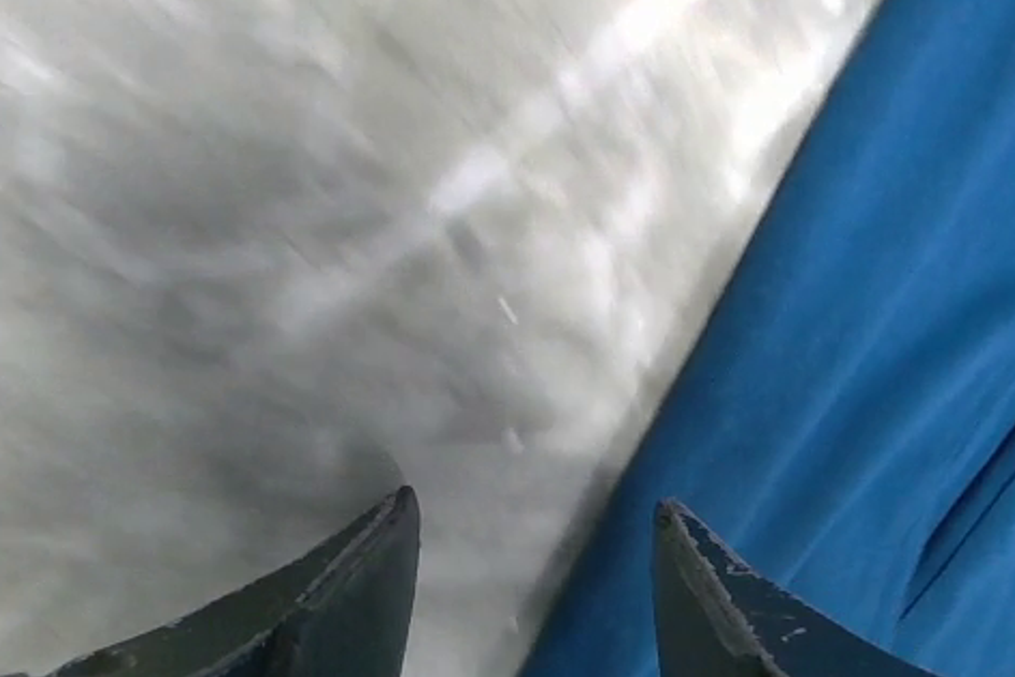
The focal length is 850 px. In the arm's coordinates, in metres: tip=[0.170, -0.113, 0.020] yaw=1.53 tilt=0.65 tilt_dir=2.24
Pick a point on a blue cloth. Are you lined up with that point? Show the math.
Blue cloth: at (973, 362)
Where the gripper would land if it went straight down: (501, 482)
Offset right in the image ≈ 0.113 m
Offset up in the image ≈ 0.007 m
Image right, in the arm's axes = (cos(yaw), sin(yaw)) = (cos(1.53), sin(1.53)) = (0.041, 0.999)
Image up, in the arm's axes = (-sin(yaw), cos(yaw)) = (-0.999, 0.041)
Move = offset right × image right + offset up × image up = 0.113 × (0.041, 0.999) + 0.007 × (-0.999, 0.041) = (-0.002, 0.113) m
Goal = tip + move = (0.170, -0.113) + (-0.002, 0.113) = (0.168, 0.000) m
Length of the move = √((-0.002)² + 0.113²) = 0.113 m
Lined up (within 0.02 m)? 0.113 ≥ 0.02, so no
